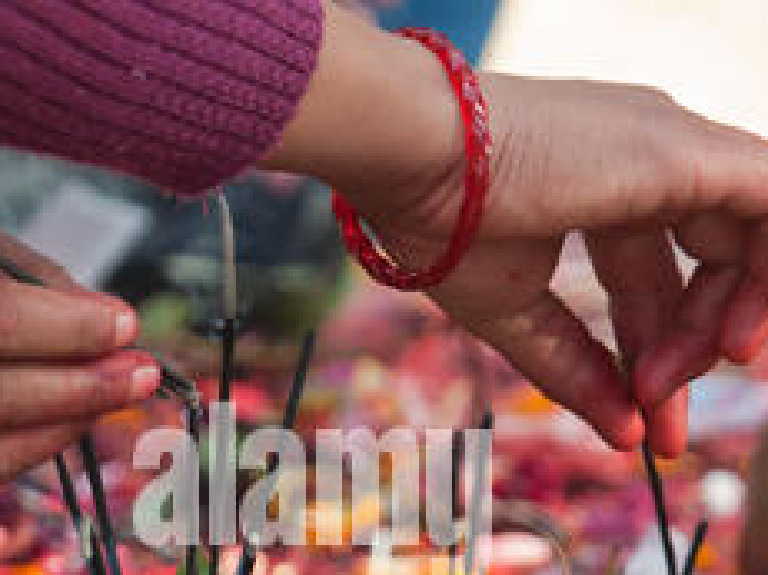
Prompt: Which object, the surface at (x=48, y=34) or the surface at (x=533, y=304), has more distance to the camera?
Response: surface at (x=533, y=304)

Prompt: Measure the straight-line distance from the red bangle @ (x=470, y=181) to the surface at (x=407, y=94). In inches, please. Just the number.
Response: 1.2

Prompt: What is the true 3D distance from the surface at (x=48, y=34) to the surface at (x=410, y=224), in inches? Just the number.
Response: 5.0

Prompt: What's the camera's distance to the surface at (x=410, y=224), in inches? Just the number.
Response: 25.5

